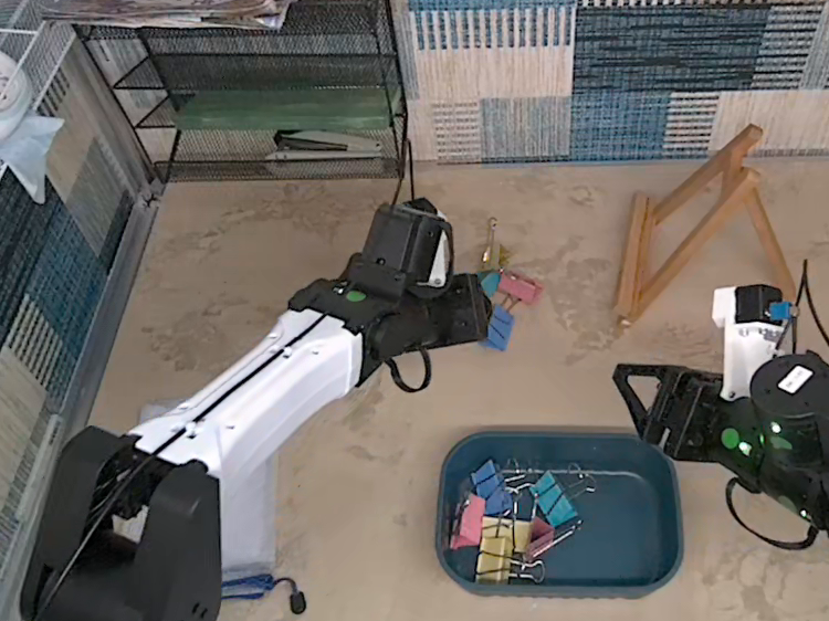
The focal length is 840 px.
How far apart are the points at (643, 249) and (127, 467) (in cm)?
71.6
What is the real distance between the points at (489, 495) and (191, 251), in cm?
54.2
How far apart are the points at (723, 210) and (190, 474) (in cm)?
62.4
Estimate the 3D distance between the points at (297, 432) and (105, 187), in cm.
75.9
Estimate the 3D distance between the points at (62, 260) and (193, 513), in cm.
74.1
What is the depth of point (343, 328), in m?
0.616
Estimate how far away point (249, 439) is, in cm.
51.5
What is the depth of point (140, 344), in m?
1.043
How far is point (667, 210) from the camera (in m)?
1.084
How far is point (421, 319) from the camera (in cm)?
74.8
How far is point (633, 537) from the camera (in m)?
0.877
